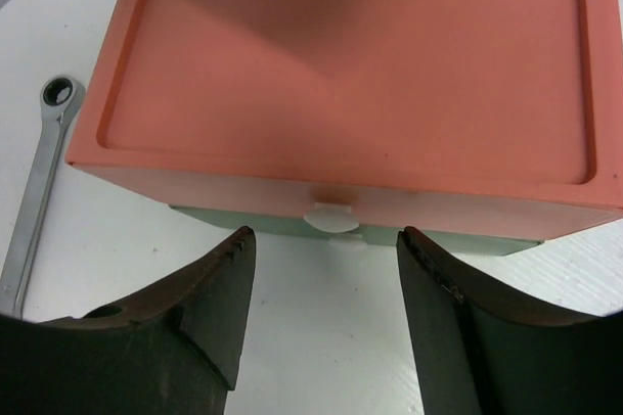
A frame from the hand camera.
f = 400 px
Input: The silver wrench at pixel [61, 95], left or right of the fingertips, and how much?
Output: left 0.218 m
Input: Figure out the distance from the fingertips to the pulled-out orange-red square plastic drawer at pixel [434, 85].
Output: 0.065 m
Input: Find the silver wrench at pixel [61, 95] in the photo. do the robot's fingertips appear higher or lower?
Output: lower
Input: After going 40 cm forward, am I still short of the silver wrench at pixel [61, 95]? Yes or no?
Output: no
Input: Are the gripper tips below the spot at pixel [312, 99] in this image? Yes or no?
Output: yes
